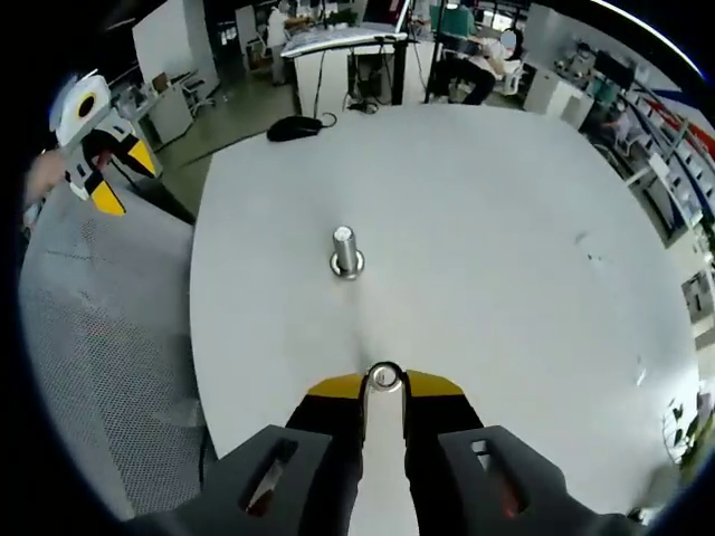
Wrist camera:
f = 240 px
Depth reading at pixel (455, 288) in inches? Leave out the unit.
9.7
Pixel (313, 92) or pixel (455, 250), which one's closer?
pixel (455, 250)
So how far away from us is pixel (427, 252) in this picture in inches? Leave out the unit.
10.5
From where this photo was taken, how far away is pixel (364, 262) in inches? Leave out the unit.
9.8
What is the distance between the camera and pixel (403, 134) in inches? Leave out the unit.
15.2
